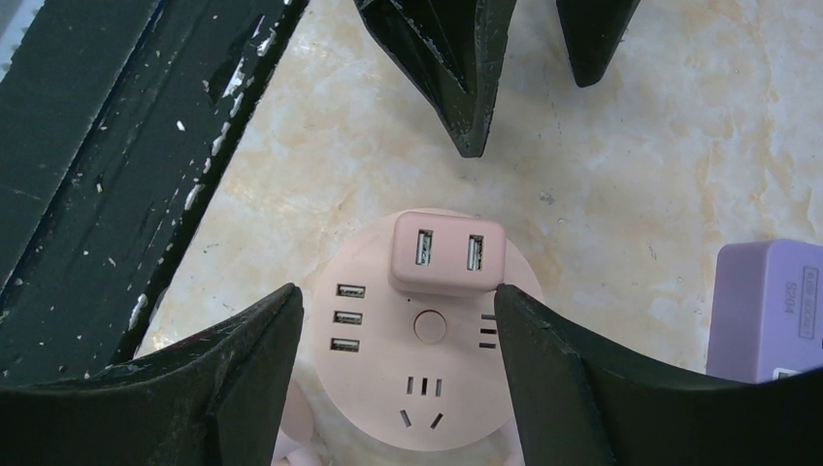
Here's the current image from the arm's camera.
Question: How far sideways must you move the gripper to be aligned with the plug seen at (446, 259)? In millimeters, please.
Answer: right by 16 mm

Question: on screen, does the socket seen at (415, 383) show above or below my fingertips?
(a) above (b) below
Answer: b

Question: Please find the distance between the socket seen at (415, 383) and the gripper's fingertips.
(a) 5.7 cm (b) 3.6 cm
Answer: a

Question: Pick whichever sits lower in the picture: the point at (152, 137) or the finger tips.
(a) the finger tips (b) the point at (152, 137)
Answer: a

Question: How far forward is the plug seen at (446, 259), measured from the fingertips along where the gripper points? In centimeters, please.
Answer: 0.7 cm

